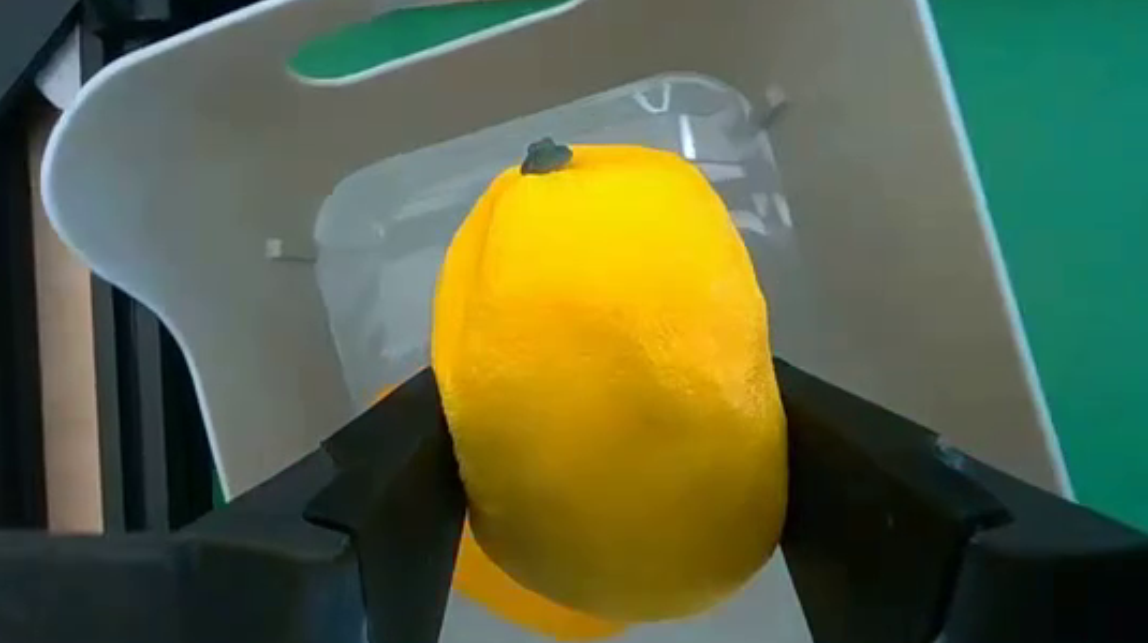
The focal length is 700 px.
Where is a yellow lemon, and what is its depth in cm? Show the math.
Position in the image: (608, 380)
Edges: (447, 420), (770, 354)
Size in pixels = sqrt((770 - 447)**2 + (420 - 354)**2) = 330 px
Physical size ~ 4.0 cm
Depth = focal length * physical size / size in pixels = 700 * 4.0 / 330 = 8.5 cm
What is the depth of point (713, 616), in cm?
17.7
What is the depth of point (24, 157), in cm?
20.1
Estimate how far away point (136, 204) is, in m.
0.127
